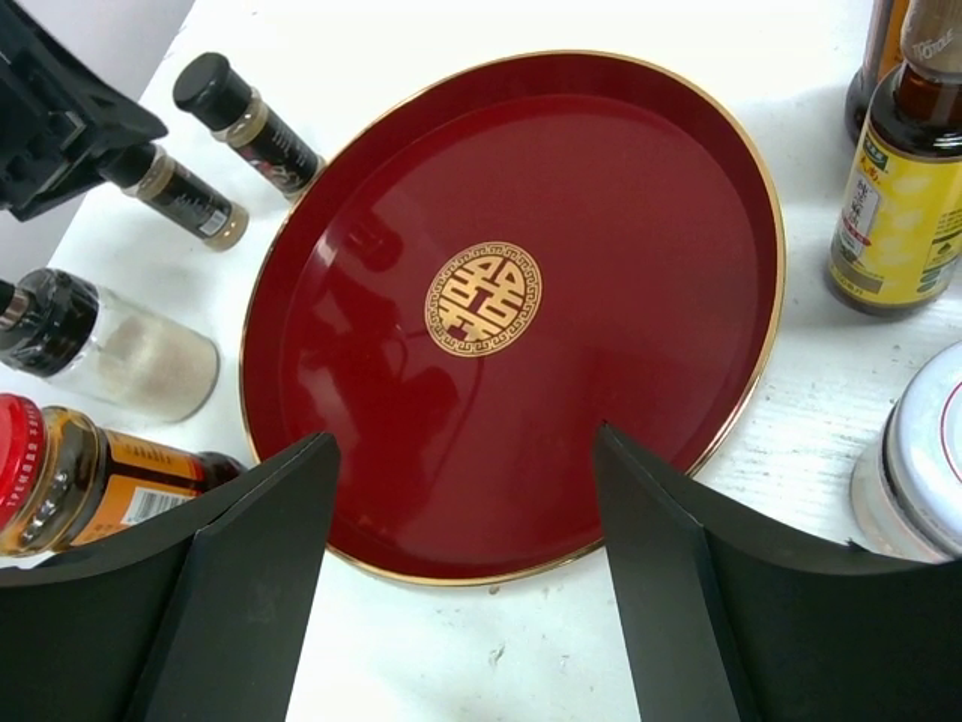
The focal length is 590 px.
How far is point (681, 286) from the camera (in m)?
0.280
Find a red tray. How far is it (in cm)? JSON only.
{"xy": [538, 256], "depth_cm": 32.1}
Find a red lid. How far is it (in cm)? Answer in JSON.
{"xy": [21, 420], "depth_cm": 23.8}
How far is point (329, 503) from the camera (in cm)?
14.1
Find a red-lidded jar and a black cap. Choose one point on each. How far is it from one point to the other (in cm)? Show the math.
Red-lidded jar: pixel (78, 480), depth ≈ 24.8 cm
Black cap: pixel (212, 91), depth ≈ 33.5 cm
Difference in the image plane ≈ 20.7 cm
Depth difference = 33.5 − 24.8 = 8.7 cm
Total distance = √(difference in the image plane² + depth difference²) = √(20.7² + 8.7²) = 22.5 cm
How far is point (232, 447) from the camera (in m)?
0.368
